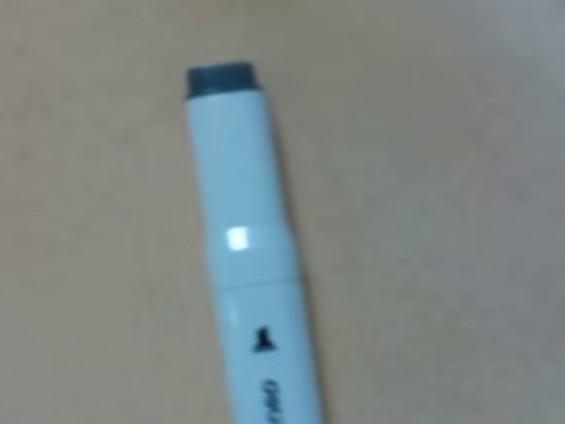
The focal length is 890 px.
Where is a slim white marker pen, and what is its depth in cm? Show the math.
Pixel: (251, 246)
Edges: (227, 378), (313, 365)
Size in the image = √((313 − 227)² + (378 − 365)²) = 87 px
Real size ≈ 1.4 cm
Depth = focal length × real size ÷ size in the image = 890 × 1.4 ÷ 87 = 14.3 cm
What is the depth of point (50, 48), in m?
0.149
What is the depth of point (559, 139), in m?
0.157
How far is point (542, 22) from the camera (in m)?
0.155
